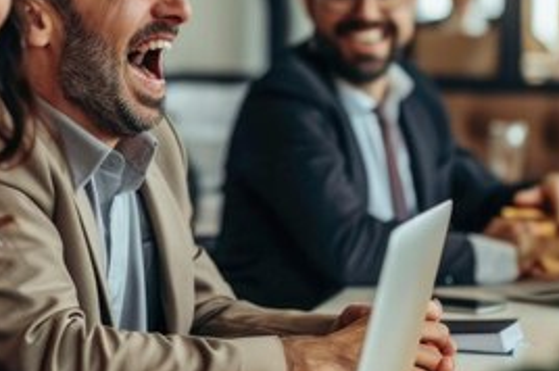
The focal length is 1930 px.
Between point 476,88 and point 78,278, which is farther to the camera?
point 476,88

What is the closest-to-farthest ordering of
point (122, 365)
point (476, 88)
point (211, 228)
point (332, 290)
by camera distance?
point (122, 365) → point (332, 290) → point (211, 228) → point (476, 88)

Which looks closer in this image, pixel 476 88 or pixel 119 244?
pixel 119 244

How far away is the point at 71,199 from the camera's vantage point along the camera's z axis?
237 cm

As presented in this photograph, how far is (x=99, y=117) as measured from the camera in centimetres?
253

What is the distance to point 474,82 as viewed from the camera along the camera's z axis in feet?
23.1

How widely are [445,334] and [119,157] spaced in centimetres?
53

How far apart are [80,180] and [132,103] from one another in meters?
0.13

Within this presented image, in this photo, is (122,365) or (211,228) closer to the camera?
(122,365)

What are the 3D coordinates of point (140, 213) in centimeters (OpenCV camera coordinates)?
(-19, 4, 266)

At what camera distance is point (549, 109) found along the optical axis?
6843 millimetres

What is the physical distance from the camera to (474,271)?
11.2ft

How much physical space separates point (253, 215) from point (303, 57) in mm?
404

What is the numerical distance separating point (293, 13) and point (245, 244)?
3.42 meters

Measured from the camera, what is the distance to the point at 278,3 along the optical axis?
6.95 meters

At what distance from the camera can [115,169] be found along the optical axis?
8.38 ft

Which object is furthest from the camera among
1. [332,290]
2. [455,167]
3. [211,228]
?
[211,228]

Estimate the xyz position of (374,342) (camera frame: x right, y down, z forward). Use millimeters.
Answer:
(83, 138, 1698)

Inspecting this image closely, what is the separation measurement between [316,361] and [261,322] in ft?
1.24

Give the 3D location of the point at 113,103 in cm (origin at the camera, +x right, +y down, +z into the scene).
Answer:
(-22, -11, 252)

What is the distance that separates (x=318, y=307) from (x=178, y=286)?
0.57m

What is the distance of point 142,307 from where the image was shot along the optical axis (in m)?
2.63

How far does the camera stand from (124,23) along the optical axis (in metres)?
2.55
